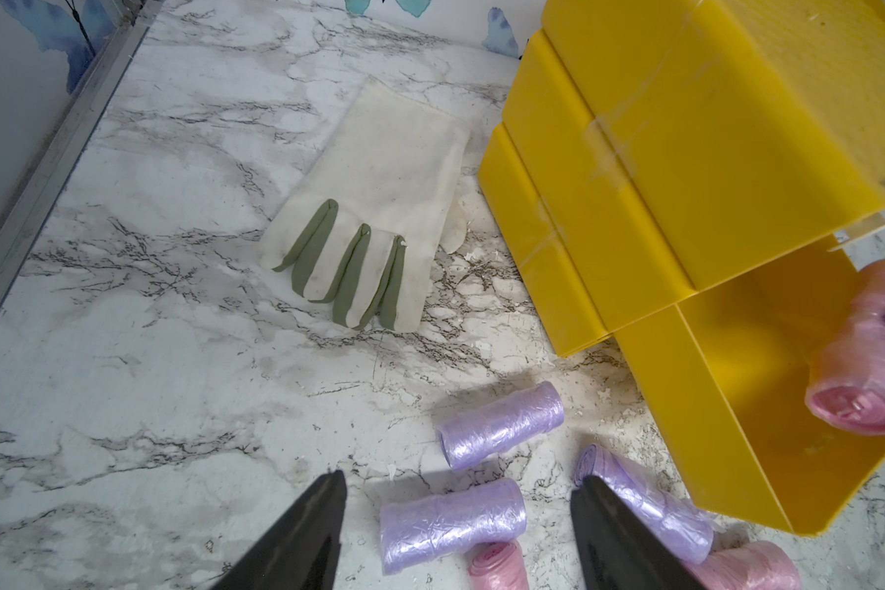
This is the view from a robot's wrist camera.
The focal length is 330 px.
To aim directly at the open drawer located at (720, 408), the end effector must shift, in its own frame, down.
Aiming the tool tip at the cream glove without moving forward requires 0.08 meters to the left and 0.02 meters up.
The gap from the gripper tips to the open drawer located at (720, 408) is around 0.18 meters.
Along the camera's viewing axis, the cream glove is 0.32 meters out.
